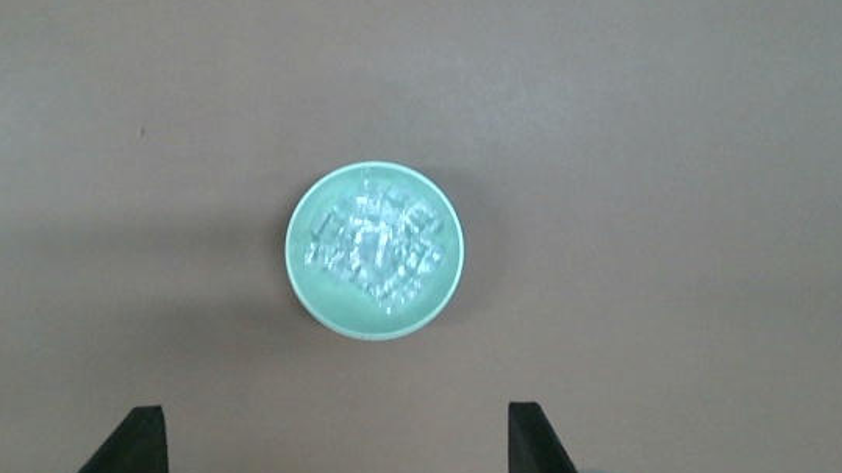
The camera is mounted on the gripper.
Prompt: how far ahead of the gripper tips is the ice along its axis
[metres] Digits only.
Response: 0.316

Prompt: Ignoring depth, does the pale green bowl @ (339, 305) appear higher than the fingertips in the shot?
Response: yes

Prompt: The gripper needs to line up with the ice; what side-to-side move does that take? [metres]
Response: right by 0.013

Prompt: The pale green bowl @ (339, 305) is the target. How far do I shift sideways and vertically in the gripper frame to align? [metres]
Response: left by 0.016, down by 0.061

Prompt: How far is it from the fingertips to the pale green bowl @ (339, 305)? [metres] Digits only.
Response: 0.315

